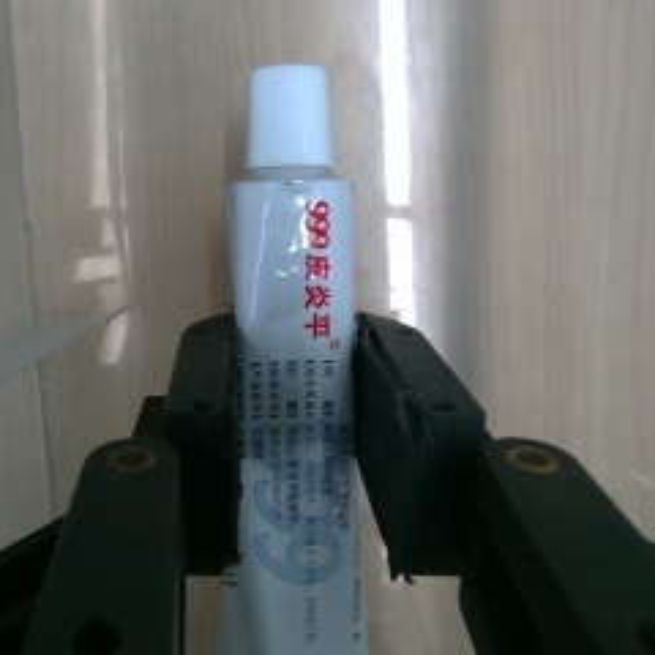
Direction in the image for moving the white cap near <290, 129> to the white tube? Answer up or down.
Down
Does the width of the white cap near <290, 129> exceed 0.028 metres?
No
